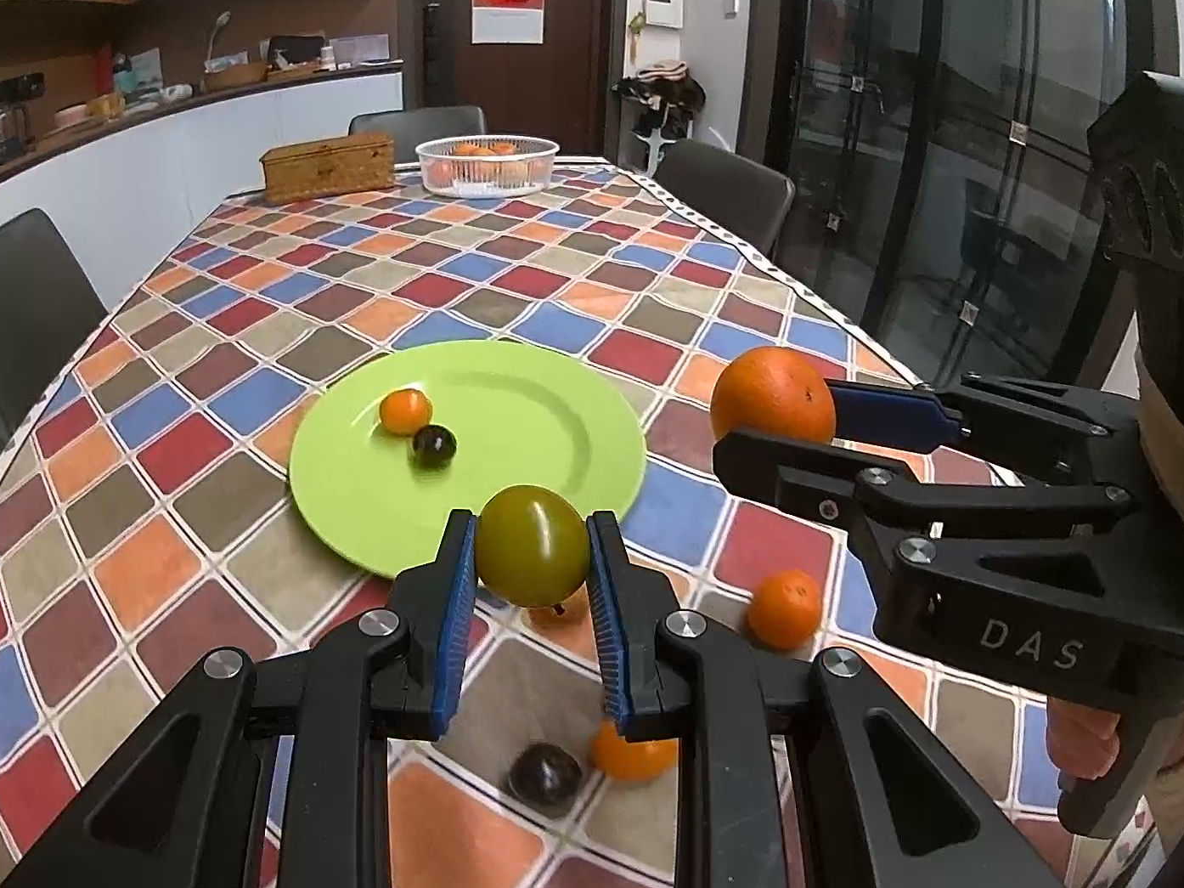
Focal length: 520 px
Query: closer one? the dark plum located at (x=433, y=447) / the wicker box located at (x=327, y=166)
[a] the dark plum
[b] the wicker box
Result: [a] the dark plum
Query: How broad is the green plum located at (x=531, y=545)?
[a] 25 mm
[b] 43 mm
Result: [a] 25 mm
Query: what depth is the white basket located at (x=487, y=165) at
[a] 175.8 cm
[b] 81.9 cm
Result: [b] 81.9 cm
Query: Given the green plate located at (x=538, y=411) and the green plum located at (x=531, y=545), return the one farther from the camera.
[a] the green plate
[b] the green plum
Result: [a] the green plate
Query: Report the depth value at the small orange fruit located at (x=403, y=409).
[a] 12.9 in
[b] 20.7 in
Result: [a] 12.9 in
